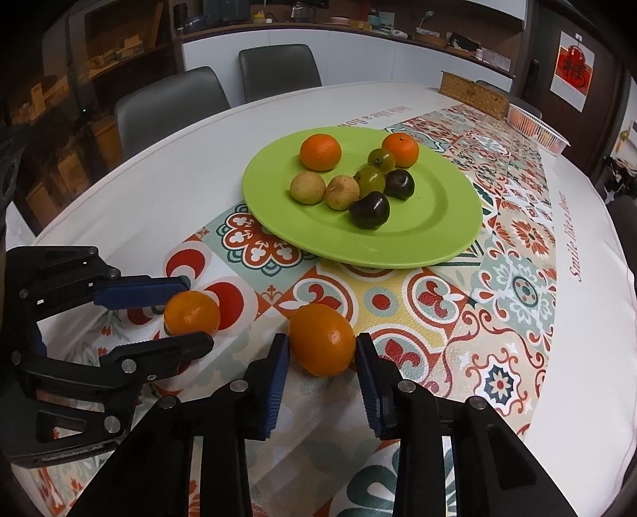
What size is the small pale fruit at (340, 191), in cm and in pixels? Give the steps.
Physical size ≈ 2.4 cm
Opposite edges: (330, 181), (352, 203)
Size in the image = √((352 - 330)² + (203 - 181)²) = 31 px
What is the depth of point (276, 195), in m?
0.189
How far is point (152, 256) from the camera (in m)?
0.169
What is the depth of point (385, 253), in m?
0.150
